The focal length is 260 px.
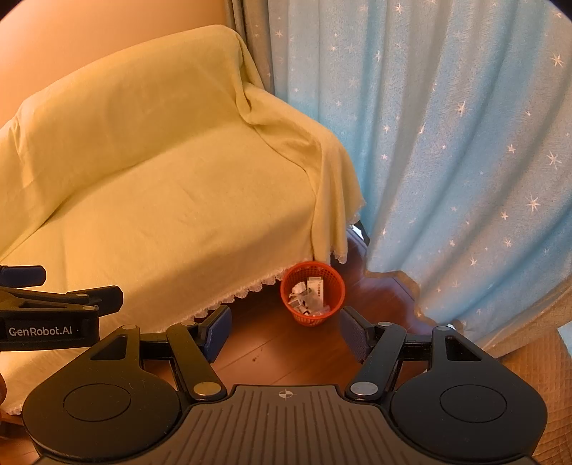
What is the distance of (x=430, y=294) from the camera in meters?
0.90

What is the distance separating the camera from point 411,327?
102.4cm

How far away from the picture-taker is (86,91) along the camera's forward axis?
0.61 m

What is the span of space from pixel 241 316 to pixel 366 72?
1.07m

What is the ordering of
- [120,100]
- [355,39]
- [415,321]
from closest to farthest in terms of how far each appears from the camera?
[355,39], [120,100], [415,321]

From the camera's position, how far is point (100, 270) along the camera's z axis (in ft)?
2.13

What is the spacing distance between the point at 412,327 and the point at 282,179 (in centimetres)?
85.2

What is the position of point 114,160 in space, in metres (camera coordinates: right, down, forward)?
(-0.692, -0.340, 0.850)

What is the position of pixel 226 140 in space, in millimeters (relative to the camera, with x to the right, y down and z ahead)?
(-232, -418, 969)

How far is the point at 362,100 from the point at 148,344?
0.89 meters

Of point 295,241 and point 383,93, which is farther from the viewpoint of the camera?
point 295,241

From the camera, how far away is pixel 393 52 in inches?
21.97

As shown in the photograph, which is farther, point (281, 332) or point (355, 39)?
point (281, 332)

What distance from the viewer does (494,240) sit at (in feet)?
1.85

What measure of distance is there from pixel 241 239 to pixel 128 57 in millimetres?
828

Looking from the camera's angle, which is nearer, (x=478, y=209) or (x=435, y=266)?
(x=478, y=209)

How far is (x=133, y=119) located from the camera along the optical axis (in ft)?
2.59

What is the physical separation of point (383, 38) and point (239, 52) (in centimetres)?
59.1

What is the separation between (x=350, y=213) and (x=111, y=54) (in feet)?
3.81

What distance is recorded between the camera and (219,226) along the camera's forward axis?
73.1 centimetres

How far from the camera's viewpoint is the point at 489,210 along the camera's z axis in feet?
1.85

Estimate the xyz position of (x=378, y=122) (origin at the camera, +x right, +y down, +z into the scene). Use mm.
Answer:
(313, -404, 754)

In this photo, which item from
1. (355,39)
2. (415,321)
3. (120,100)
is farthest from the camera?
(415,321)
